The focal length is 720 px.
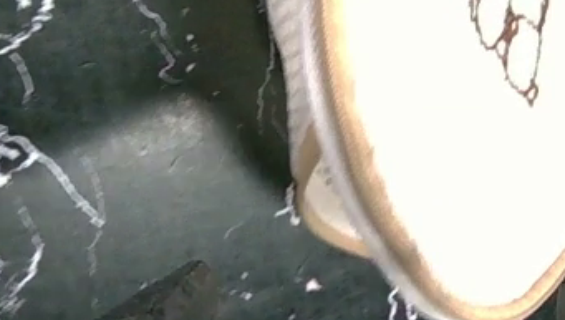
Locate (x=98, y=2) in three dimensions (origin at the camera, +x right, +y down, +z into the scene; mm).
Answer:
(-50, -44, 214)

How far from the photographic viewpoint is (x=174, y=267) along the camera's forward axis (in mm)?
247

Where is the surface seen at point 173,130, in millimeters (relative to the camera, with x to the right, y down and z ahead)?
(-33, -9, 232)

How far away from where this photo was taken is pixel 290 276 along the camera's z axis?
265 mm

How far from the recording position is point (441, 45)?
0.174 metres

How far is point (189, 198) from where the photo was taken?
24.2 centimetres

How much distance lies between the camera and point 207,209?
24.5 cm

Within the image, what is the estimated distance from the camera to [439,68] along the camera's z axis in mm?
173

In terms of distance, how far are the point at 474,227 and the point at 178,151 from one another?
9.9cm

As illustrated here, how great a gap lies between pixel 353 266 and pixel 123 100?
10.7 centimetres

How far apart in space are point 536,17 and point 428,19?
54 millimetres

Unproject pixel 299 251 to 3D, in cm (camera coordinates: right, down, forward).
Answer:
(0.7, 3.3, 26.3)

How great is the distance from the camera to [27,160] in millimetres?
220

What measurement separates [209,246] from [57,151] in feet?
0.191

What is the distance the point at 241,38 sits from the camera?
231 millimetres

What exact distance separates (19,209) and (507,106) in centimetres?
14.6

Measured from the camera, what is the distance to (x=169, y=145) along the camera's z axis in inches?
9.20

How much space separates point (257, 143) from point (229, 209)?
2.5cm
